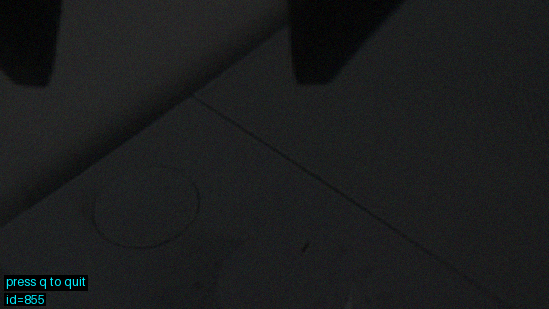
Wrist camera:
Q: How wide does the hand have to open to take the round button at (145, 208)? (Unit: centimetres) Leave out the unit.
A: 3.5
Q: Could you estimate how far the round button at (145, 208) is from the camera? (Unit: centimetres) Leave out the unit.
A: 26.1
